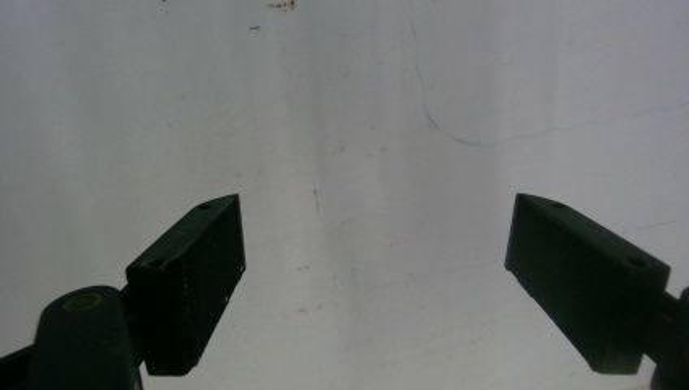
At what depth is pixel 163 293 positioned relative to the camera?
0.210 ft

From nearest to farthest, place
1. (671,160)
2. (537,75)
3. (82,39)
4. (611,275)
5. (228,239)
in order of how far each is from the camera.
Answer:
1. (611,275)
2. (228,239)
3. (82,39)
4. (537,75)
5. (671,160)

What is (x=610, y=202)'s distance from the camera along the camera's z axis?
0.21 metres

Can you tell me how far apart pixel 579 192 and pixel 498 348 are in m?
0.11

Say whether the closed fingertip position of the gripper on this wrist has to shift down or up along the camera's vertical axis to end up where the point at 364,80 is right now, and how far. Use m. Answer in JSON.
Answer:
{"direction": "up", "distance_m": 0.063}

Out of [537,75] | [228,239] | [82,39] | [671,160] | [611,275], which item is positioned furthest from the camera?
[671,160]

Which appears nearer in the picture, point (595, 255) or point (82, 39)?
point (595, 255)

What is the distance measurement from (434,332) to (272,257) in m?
0.11

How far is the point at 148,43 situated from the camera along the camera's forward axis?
16.1 centimetres

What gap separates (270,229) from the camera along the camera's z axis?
0.19 metres

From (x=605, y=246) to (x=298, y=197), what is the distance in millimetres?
141

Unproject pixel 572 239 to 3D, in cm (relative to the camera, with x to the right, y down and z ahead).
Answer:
(4.9, 1.0, 7.5)

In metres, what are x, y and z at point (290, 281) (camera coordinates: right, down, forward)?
(-0.030, 0.049, 0.200)

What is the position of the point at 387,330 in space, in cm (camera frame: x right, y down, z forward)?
(2.7, 8.3, 21.5)

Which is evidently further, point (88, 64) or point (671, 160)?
point (671, 160)

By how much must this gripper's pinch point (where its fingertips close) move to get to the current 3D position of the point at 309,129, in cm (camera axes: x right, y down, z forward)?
(-2.6, -4.0, 6.6)

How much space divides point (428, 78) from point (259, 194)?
10.5cm

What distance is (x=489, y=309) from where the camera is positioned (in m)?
0.22

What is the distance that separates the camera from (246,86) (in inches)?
6.71

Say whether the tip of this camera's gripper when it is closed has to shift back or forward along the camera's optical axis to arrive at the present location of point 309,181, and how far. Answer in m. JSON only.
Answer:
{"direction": "forward", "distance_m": 0.073}

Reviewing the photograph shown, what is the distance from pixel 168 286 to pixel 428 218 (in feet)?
0.51

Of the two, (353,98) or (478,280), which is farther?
(478,280)

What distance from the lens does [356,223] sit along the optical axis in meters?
0.19

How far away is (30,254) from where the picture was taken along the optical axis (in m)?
0.18

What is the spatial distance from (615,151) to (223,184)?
217 mm

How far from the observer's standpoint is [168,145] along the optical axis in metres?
0.17

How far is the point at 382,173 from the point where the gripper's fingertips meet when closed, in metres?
0.08
